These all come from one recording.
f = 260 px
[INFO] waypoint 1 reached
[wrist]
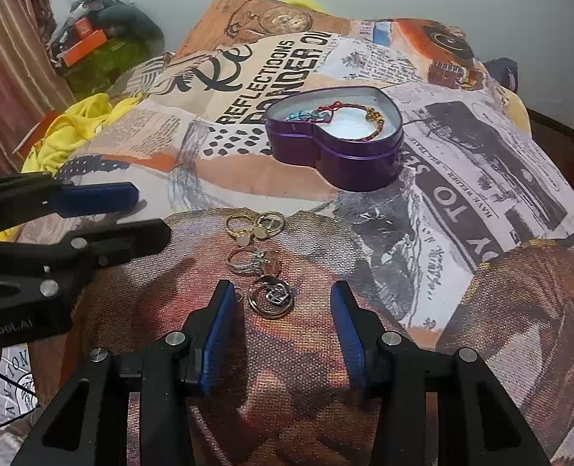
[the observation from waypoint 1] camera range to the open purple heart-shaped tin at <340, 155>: 14.6 centimeters
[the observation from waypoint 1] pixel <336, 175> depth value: 15.9 centimeters
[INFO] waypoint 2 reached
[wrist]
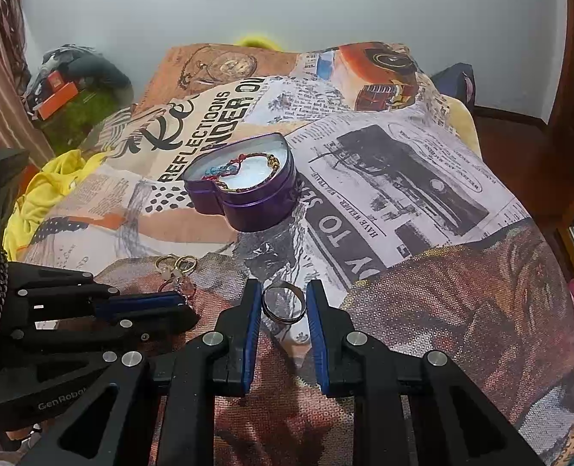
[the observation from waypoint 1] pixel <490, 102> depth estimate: 24.1 centimeters
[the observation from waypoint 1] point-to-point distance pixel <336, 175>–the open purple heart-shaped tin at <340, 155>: 1.6 centimeters
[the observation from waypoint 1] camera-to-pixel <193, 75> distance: 28.8 centimeters
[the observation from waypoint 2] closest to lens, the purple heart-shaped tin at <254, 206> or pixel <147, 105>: the purple heart-shaped tin at <254, 206>
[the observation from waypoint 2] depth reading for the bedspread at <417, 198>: 18.8 centimeters
